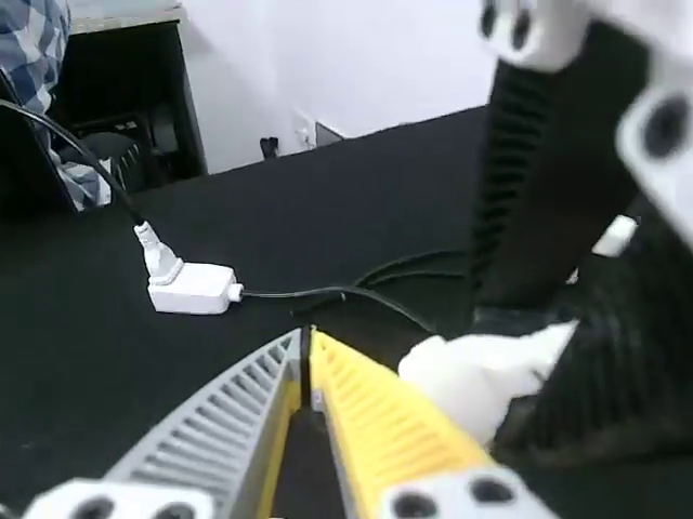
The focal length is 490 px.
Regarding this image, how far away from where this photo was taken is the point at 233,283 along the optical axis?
327mm

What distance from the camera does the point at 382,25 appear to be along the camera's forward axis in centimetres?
111.9

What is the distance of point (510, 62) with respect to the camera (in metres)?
0.085

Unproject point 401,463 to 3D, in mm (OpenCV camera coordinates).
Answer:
(11, 35, 83)

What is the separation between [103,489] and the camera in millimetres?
71

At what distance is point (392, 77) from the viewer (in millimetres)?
1159

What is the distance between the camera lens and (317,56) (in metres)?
1.424

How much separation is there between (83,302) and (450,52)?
0.862 metres

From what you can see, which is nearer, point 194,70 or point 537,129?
point 537,129

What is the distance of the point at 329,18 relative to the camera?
1302 mm

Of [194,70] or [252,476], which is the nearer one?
[252,476]

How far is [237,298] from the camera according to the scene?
319 millimetres

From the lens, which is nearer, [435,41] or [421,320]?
[421,320]

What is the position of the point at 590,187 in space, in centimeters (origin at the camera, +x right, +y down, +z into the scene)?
(4.4, -1.2, 8.6)

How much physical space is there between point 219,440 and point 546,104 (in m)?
0.081

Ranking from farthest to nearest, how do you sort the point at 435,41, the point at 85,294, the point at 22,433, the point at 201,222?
1. the point at 435,41
2. the point at 201,222
3. the point at 85,294
4. the point at 22,433

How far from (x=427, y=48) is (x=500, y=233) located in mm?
1027

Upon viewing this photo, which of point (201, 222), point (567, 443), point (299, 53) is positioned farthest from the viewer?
point (299, 53)

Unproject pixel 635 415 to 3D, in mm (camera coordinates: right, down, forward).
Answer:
(39, 21, 64)

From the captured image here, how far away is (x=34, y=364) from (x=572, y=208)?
0.998 feet

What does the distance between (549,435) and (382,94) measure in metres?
1.213

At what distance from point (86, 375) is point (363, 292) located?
0.553ft

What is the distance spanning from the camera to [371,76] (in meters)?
1.229
